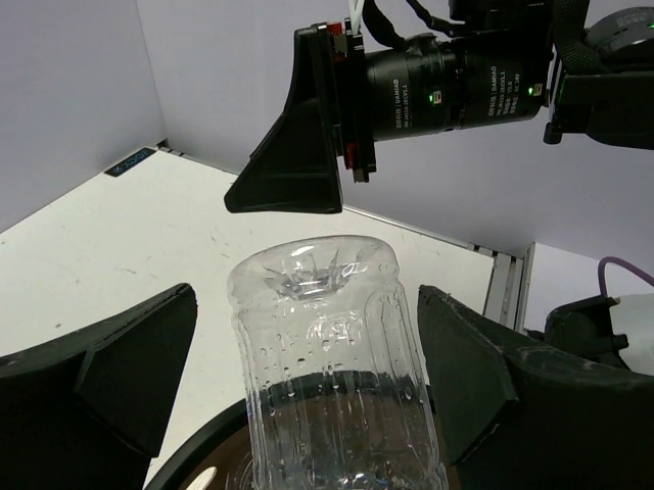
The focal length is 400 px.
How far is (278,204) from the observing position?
257mm

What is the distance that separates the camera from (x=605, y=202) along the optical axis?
0.56m

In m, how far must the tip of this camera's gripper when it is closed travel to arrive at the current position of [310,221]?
0.53

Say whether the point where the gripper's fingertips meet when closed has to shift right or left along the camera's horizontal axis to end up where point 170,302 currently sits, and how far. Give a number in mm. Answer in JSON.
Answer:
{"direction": "left", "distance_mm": 42}

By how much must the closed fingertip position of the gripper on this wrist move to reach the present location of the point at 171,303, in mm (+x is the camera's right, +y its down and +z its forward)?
(-42, 1, -22)

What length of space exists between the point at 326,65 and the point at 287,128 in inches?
1.63

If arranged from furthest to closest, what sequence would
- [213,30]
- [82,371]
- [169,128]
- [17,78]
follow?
[169,128]
[213,30]
[17,78]
[82,371]

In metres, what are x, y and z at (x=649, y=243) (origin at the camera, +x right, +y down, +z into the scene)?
(0.477, -0.008, 0.573)

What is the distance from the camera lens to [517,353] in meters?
0.08

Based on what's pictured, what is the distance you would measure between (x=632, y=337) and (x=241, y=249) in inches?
18.81

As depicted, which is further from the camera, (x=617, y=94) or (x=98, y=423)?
(x=617, y=94)

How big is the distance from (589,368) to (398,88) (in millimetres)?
199

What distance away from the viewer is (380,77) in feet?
0.77

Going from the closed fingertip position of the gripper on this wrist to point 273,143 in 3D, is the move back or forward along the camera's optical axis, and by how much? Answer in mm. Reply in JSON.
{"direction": "forward", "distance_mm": 88}

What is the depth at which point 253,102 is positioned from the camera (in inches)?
28.16

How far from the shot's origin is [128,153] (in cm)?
78.8

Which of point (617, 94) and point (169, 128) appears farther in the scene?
point (169, 128)

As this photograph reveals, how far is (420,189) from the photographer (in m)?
0.68

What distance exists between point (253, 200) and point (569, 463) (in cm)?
22.3

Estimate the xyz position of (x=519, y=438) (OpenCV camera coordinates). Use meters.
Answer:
(0.036, 0.034, 0.071)

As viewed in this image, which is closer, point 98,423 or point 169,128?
point 98,423

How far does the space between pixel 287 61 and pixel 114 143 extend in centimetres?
36.7

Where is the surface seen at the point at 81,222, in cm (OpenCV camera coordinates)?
(-38.2, -4.3, 63.9)

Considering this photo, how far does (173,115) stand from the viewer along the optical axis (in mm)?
821

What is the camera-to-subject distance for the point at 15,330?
48.9 cm

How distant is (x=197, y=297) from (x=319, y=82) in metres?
0.40

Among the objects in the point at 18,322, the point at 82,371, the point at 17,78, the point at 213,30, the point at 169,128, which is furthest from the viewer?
the point at 169,128
